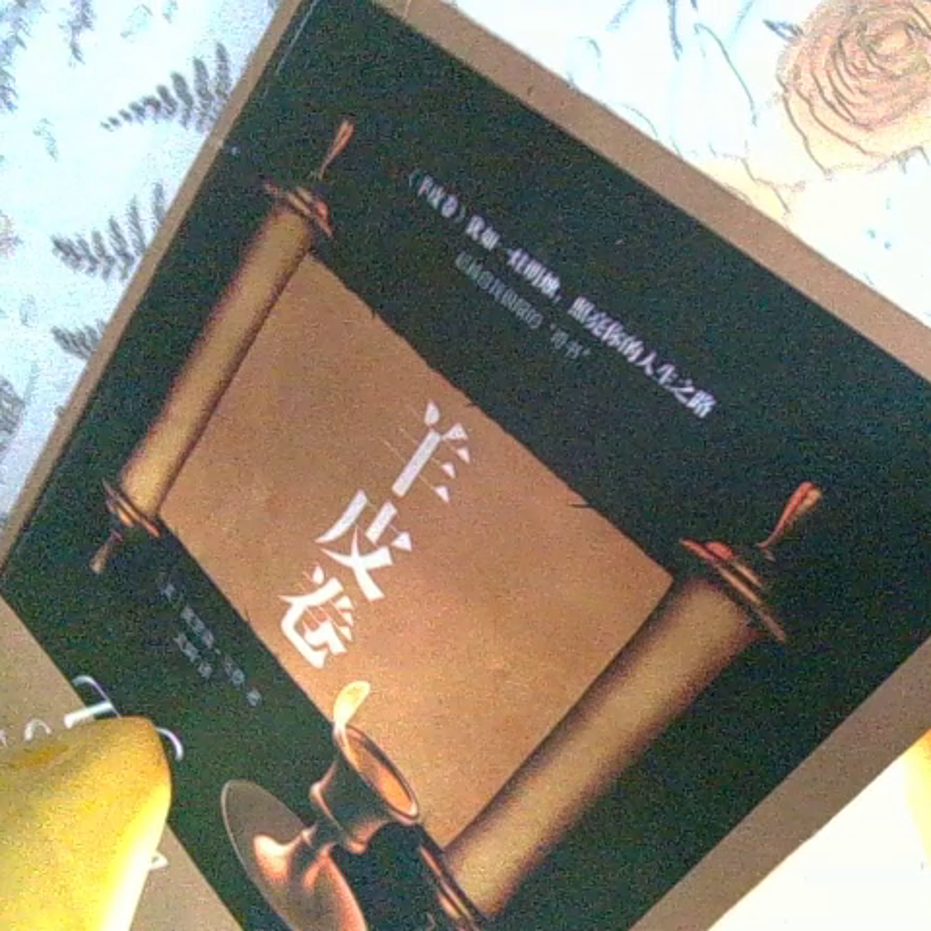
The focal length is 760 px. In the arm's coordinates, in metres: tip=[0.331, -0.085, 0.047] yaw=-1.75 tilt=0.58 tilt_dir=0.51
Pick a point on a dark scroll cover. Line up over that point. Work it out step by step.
Dark scroll cover: at (481, 505)
Going straight down, the gripper lands at: (574, 716)
Gap right in the picture ≈ -0.014 m
Gap up in the picture ≈ 0.030 m
Picture right, in the arm's axes = (cos(yaw), sin(yaw)) = (cos(-1.75), sin(-1.75)) = (-0.178, -0.984)
Picture up, in the arm's axes = (-sin(yaw), cos(yaw)) = (0.984, -0.178)
Move = gap right × picture right + gap up × picture up = -0.014 × (-0.178, -0.984) + 0.030 × (0.984, -0.178) = (0.032, 0.008) m
Goal = tip + move = (0.331, -0.085) + (0.032, 0.008) = (0.363, -0.077) m
Length of the move = √(0.032² + 0.008²) = 0.033 m
Already lined up (within 0.02 m)? 0.033 ≥ 0.02, so no
